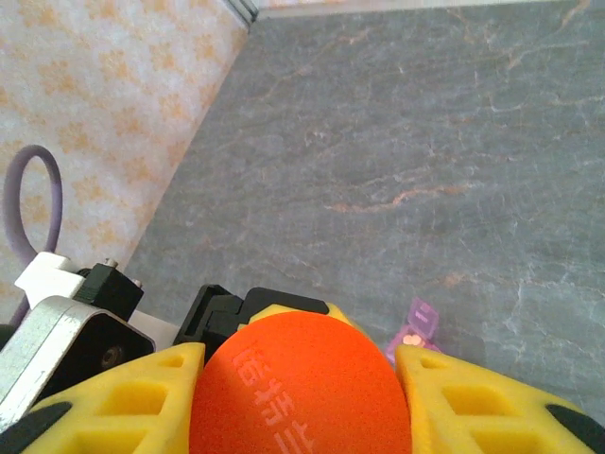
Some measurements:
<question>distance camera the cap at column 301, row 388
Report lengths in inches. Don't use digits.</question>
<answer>Three inches.</answer>
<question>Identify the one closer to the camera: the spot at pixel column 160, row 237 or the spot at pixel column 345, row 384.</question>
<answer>The spot at pixel column 345, row 384.</answer>
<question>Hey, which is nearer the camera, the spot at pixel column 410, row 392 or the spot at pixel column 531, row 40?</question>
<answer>The spot at pixel column 410, row 392.</answer>
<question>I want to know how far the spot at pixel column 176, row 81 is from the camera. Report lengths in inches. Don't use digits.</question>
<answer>Twenty-nine inches.</answer>
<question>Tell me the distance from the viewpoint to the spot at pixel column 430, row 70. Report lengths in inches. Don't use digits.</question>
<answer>Nineteen inches.</answer>
